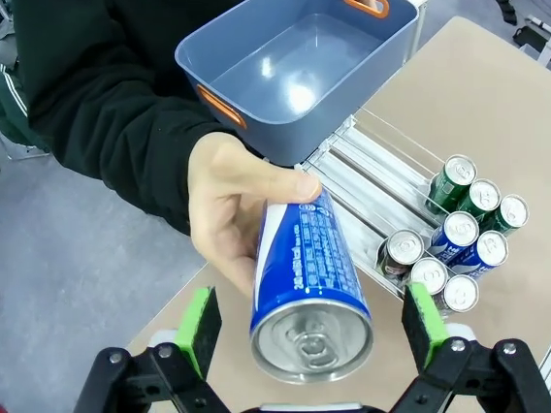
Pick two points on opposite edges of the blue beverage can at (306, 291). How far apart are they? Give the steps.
Actual size: about 4.2 cm
Opposite edges: (254, 306), (357, 278)
Apparent size = sqrt((357 - 254)^2 + (306 - 278)^2) = 107 px
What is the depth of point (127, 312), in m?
1.384
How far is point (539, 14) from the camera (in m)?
2.234
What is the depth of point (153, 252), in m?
1.518
